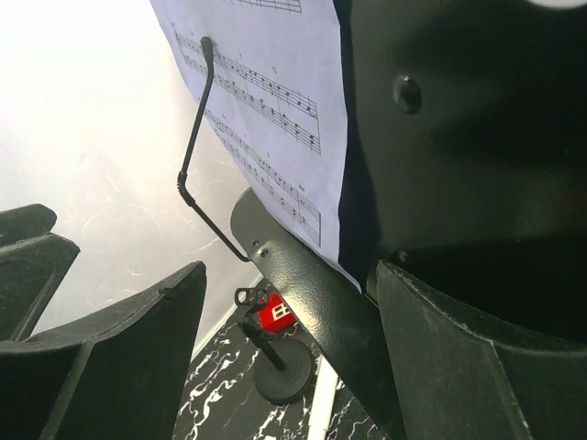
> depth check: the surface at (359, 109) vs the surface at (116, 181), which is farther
surface at (116, 181)
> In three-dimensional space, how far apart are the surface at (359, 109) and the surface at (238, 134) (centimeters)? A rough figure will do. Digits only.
12
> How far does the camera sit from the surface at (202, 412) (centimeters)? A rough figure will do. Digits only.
65
